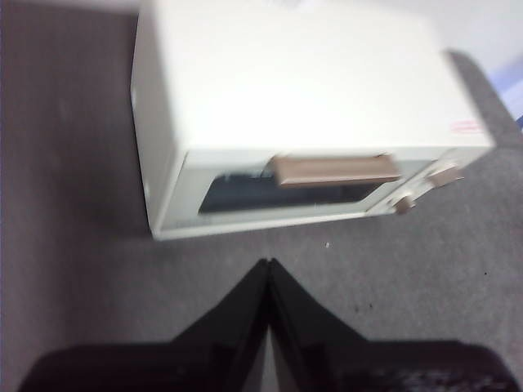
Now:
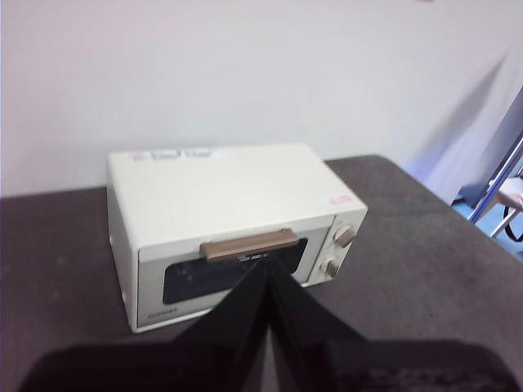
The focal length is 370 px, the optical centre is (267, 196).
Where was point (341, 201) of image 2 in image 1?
[464, 129]
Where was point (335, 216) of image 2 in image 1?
[452, 149]
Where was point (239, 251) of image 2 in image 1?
[320, 180]
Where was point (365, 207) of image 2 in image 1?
[490, 144]
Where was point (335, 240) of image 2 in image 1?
[428, 176]
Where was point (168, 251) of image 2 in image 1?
[224, 160]
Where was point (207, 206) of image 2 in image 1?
[289, 98]
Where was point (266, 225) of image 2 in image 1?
[365, 148]
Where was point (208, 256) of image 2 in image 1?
[282, 179]
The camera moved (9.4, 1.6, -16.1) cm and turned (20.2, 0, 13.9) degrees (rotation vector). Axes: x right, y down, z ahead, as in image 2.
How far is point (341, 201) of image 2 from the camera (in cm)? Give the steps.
In image 1: (464, 129)
Lens distortion: small
With the camera's turn undone = (464, 129) rotated by (-20.2, 0, -13.9) degrees = (454, 215)
Disparity in x = 454 - 341 = 113 px
Pixels from centre = 454 - 267 = 187 px
Depth = (focal length · move right - pixels from centre · move ahead) / disparity = (370 · 9.4 - 187 · (-16.1)) / 113 = (3478 - (-3010.7)) / 113 = 6488.7 / 113 = 57.4 cm
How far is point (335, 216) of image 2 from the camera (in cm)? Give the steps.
In image 1: (452, 149)
Lens distortion: small
With the camera's turn undone = (452, 149) rotated by (-20.2, 0, -13.9) degrees = (451, 236)
Disparity in x = 451 - 335 = 116 px
Pixels from centre = 451 - 267 = 184 px
Depth = (focal length · move right - pixels from centre · move ahead) / disparity = (370 · 9.4 - 184 · (-16.1)) / 116 = (3478 - (-2962.4)) / 116 = 6440.4 / 116 = 55.5 cm
